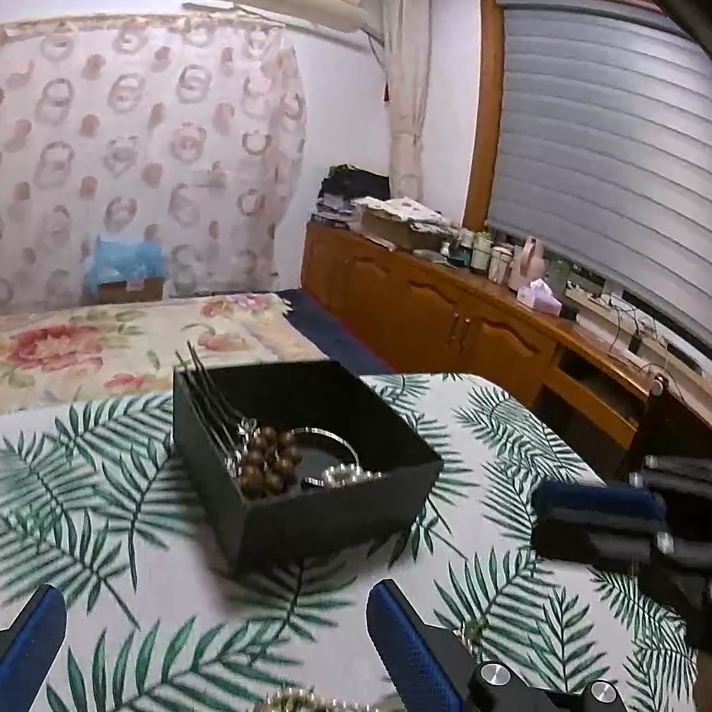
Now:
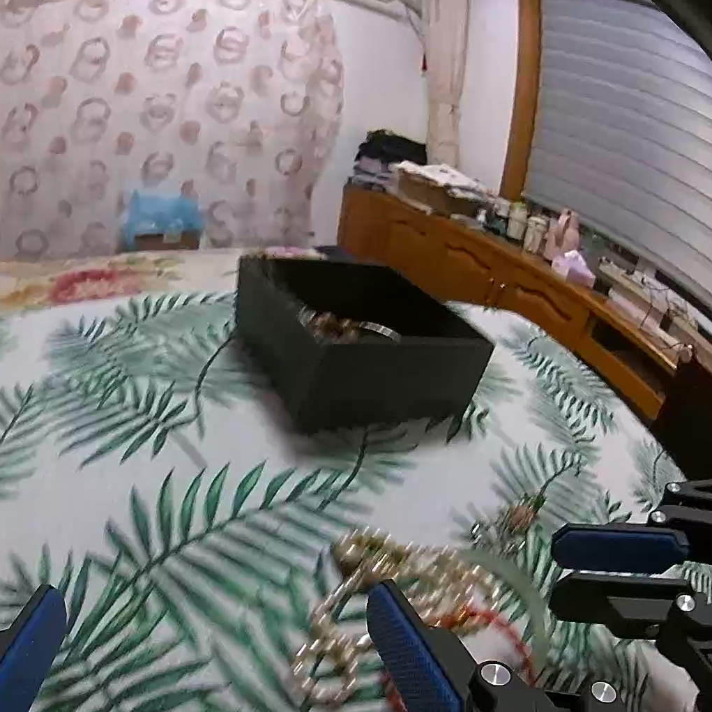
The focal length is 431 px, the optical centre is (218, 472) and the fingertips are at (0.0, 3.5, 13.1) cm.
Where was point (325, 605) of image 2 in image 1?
out of view
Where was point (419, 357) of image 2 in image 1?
[354, 495]
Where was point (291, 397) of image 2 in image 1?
[223, 541]
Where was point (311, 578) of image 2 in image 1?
out of view
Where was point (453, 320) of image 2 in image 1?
[402, 429]
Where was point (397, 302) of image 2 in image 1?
[344, 400]
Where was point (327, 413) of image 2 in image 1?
[260, 553]
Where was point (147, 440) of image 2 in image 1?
[82, 592]
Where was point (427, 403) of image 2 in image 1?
[370, 525]
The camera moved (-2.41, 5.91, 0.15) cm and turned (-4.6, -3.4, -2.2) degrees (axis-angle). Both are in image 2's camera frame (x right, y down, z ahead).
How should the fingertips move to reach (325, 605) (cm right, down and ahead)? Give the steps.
Same point in image 1: out of view, so can't triangulate
Depth by eye ≈ 15.5 cm
Right of the camera ≈ 4.1 cm
Down from the camera ≈ 5.1 cm
Offset = (right, down, depth) - fingertips = (4.1, 5.1, 15.5) - (0.0, 3.5, 13.1) = (4.1, 1.6, 2.4) cm
Would the fingertips close on that exact spot? no
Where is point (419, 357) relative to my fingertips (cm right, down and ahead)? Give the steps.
Same point in image 1: (354, 495)
Lens distortion: too large to triangulate
Depth by eye ≈ 20.3 cm
Right of the camera ≈ 10.6 cm
Down from the camera ≈ -6.1 cm
Offset = (right, down, depth) - fingertips = (10.6, -6.1, 20.3) - (0.0, 3.5, 13.1) = (10.6, -9.6, 7.2) cm
Would the fingertips close on that exact spot? no
